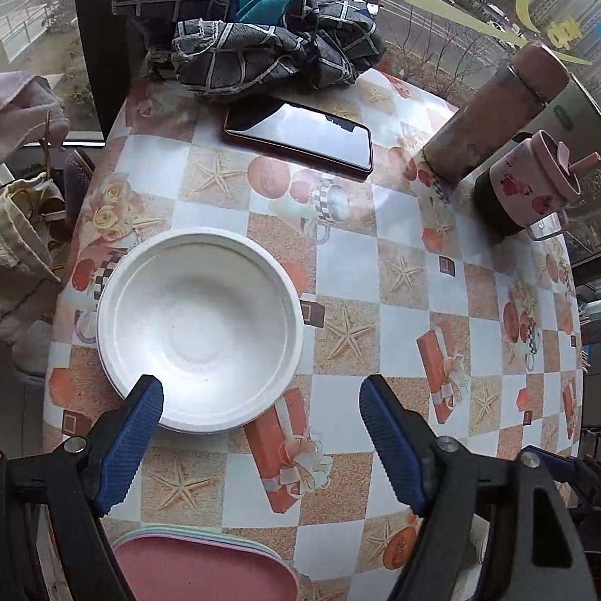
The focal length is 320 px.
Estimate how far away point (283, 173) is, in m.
0.27
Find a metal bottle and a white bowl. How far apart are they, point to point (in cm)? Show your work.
Metal bottle: at (492, 114), depth ≈ 22.6 cm
White bowl: at (200, 330), depth ≈ 21.8 cm
Offset in the image plane ≈ 34.4 cm
Depth offset = 22.6 − 21.8 = 0.8 cm
Distance = √(offset in the image plane² + depth offset²) = √(34.4² + 0.8²) = 34.4 cm
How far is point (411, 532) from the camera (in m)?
0.21
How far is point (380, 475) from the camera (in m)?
0.22
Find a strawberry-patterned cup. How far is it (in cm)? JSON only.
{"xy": [528, 182], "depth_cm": 25.1}
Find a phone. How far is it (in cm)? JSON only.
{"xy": [300, 133], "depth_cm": 28.1}
